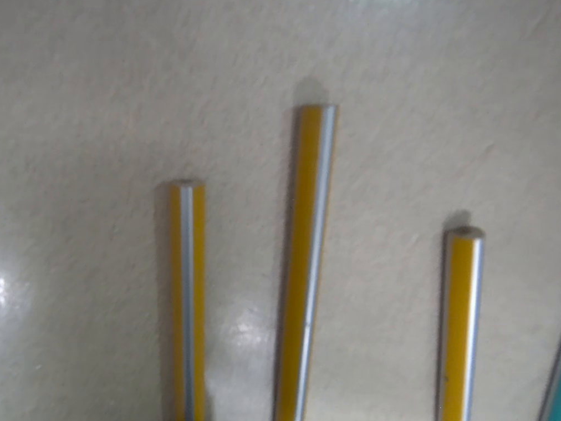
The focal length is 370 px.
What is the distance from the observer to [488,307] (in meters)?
0.10

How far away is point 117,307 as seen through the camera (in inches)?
2.82

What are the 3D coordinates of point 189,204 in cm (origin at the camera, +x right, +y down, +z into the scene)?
(-1.8, -0.1, 7.0)

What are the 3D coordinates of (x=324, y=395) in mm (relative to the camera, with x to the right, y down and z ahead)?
(10, 44, 96)

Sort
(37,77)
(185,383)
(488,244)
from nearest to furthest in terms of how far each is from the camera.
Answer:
(37,77), (185,383), (488,244)

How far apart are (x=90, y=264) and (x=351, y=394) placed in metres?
0.07

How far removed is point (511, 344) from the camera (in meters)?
0.11

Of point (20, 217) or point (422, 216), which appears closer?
point (20, 217)

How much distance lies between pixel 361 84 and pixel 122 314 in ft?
0.21

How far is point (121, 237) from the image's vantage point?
0.225 feet

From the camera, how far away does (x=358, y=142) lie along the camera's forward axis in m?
0.08

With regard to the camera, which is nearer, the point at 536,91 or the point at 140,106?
the point at 140,106

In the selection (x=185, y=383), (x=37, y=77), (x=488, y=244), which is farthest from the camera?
(x=488, y=244)

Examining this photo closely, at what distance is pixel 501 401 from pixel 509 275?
0.124 feet

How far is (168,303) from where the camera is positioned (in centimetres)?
7.5

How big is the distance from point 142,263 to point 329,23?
0.06 meters

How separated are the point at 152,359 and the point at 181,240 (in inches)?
1.09

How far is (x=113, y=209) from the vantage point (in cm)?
6.7

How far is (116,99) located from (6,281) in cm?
4.0

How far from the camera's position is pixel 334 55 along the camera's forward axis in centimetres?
7.5

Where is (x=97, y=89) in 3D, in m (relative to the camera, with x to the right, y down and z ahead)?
(-0.032, -0.020, 0.061)

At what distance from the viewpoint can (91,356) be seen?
0.07 meters

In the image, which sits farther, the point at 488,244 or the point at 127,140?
the point at 488,244
